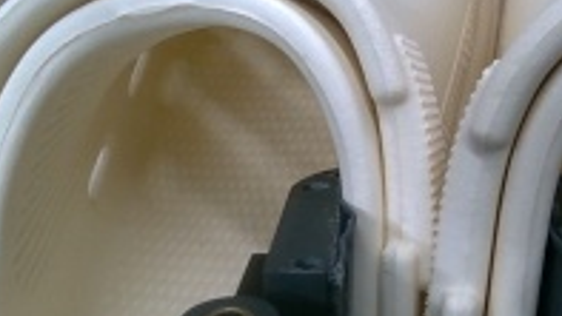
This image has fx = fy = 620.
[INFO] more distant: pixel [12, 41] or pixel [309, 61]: pixel [12, 41]
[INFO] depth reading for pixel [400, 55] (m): 0.084
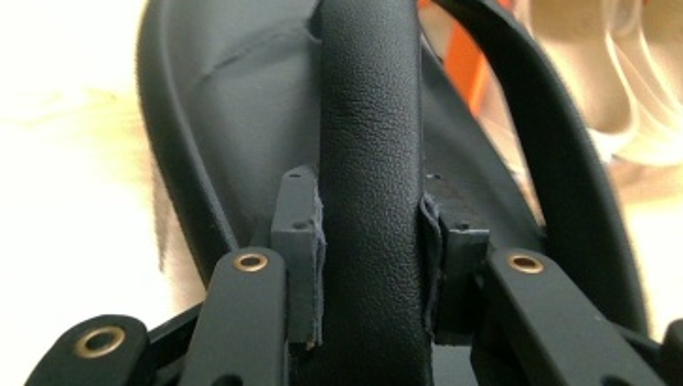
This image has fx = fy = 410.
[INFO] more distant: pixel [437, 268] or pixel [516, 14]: pixel [516, 14]
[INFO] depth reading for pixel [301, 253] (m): 0.076
